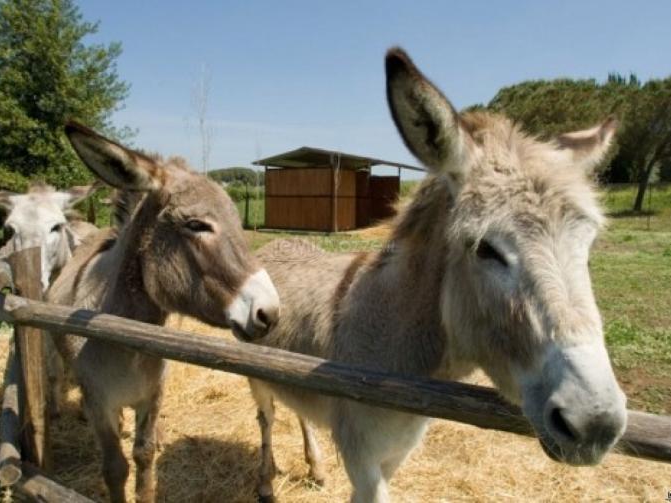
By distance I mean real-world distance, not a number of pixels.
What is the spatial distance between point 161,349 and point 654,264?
1435 cm

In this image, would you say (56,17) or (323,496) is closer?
(323,496)

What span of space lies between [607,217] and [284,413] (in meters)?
4.15

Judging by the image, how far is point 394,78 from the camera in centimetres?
164

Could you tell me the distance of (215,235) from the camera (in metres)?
2.70

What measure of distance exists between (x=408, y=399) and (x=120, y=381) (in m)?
2.06

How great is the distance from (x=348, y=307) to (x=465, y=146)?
3.79 ft

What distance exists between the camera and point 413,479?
154 inches

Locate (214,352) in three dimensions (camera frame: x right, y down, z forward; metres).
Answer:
(-0.55, 0.46, 2.16)

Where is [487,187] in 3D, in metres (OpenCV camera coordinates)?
(0.54, -0.23, 1.70)

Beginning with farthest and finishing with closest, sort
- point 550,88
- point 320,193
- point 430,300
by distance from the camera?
point 550,88
point 320,193
point 430,300

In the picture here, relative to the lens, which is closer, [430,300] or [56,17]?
[430,300]

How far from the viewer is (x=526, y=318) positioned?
1.47 m

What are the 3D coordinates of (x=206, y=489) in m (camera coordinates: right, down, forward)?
(-1.07, 1.96, 3.90)

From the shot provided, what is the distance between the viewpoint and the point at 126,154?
2577 mm

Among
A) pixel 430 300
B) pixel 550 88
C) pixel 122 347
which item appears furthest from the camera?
pixel 550 88

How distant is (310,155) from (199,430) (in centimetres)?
2023

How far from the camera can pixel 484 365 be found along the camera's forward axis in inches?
70.1

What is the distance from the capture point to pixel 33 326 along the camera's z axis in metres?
3.00

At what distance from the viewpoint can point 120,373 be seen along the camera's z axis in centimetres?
295

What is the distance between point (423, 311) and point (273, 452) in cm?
294

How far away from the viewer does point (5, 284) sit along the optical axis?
127 inches

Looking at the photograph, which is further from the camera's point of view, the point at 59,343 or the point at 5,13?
the point at 5,13
